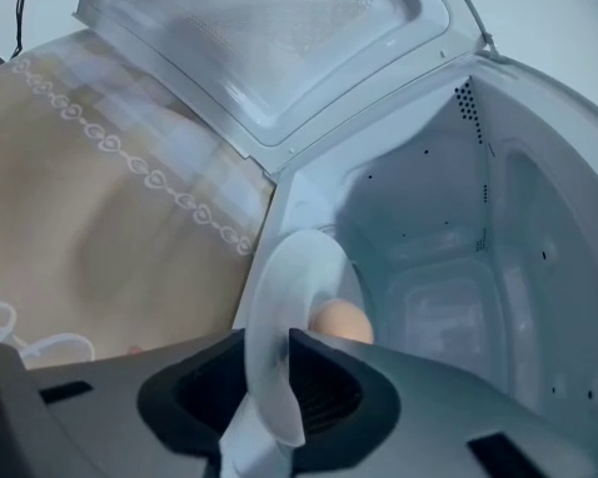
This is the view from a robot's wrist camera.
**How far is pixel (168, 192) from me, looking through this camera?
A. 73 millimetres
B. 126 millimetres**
B.

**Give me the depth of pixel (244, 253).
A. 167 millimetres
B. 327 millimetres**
A.

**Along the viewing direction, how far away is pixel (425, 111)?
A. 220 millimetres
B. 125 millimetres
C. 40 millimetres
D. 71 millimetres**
B.

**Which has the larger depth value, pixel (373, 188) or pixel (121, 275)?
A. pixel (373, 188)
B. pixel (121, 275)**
A.

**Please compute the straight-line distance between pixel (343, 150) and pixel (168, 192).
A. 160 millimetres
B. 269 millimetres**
A.

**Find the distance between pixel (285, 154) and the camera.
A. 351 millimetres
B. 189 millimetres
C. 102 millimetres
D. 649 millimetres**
B.

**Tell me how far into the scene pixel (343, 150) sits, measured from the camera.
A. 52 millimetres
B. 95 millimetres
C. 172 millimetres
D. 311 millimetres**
C.

